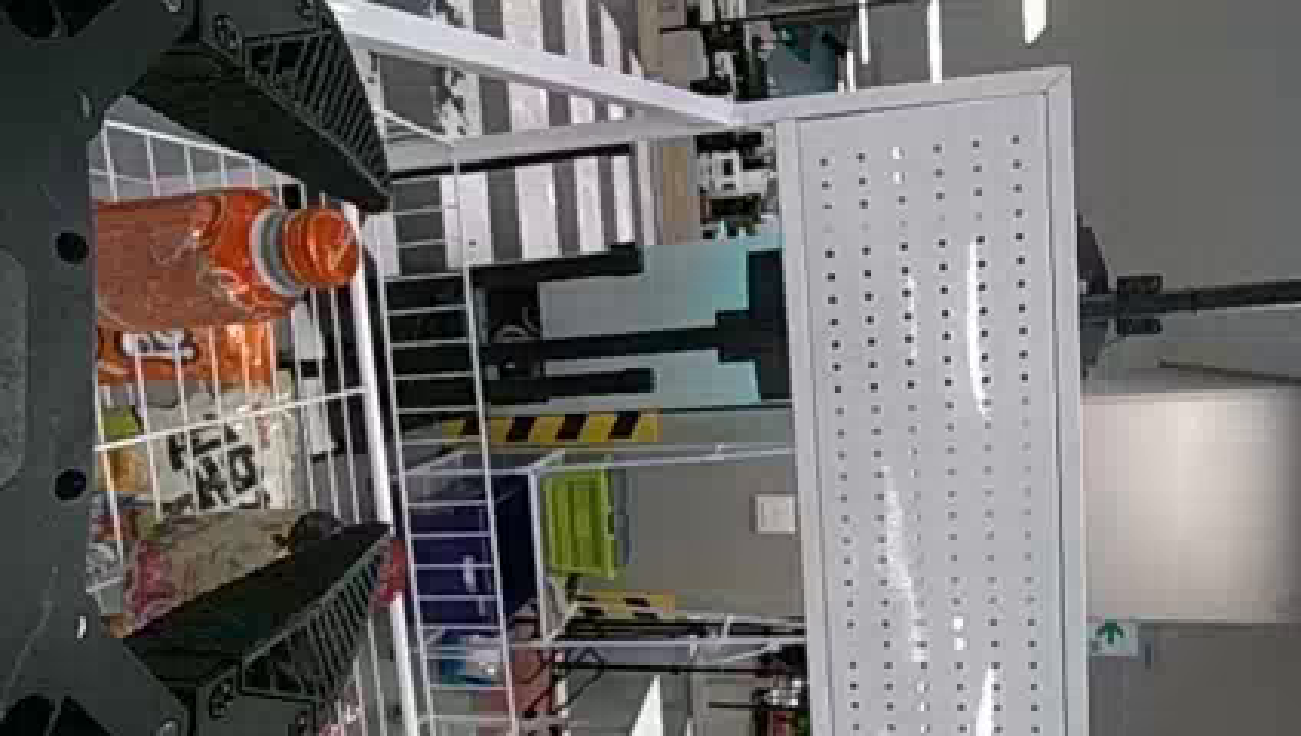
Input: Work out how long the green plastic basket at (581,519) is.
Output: ~29.7 centimetres.
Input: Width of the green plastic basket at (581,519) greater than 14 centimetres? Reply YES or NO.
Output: YES.
